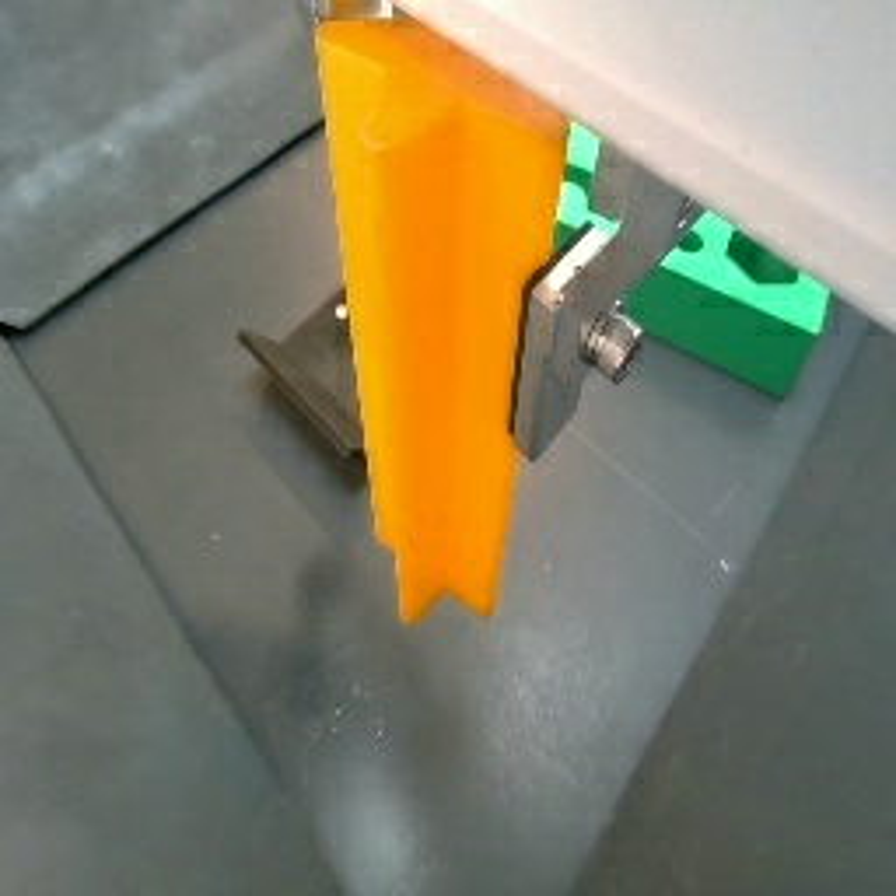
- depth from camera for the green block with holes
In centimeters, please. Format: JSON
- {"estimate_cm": 37.0}
